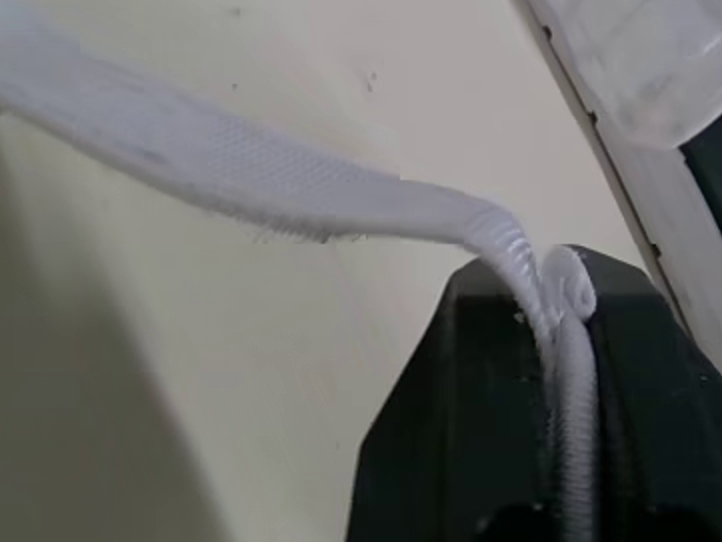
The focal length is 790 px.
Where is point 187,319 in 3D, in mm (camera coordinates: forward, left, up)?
(125, 26, -7)

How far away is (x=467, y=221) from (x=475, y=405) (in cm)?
1.8

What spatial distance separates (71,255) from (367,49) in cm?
9.8

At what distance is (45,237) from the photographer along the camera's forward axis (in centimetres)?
11.3

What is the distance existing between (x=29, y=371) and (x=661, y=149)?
8.91 inches

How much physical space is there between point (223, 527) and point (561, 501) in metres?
0.066

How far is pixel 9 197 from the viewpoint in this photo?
11.2 centimetres

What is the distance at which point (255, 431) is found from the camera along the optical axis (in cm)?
12.6

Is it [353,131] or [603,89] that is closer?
[353,131]

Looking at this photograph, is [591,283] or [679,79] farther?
[679,79]

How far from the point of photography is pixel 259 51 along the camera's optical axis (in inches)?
6.30

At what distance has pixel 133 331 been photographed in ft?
0.386

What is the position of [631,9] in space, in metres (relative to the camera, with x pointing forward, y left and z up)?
(0.260, -0.093, 0.091)

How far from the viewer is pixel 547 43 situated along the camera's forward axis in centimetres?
27.8

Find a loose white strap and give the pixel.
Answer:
[185,143]

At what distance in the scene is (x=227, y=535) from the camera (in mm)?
116

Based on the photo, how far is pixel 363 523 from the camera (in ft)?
0.205

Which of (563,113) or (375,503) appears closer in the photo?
(375,503)
